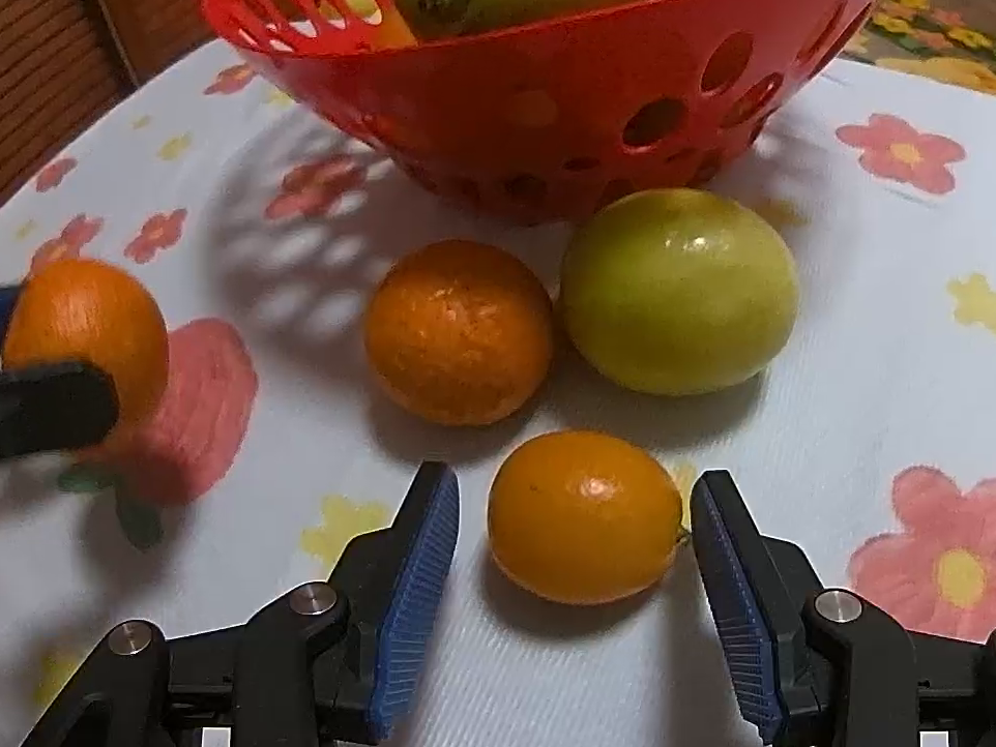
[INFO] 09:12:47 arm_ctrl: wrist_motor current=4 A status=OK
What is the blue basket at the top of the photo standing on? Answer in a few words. The basket is red; it's on a floral tablecloth.
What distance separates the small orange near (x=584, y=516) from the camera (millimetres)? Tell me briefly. I'd say 110 millimetres.
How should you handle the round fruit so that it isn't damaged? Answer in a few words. Grip gently, without squeezing hard.
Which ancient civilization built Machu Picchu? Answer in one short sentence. The Inca built Machu Picchu.
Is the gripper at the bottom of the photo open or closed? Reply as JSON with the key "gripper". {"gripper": "open"}
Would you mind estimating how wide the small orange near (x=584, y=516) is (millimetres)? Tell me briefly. My estimate is 37 millimetres.
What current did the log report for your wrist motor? The log reported a wrist motor current of 4 A.
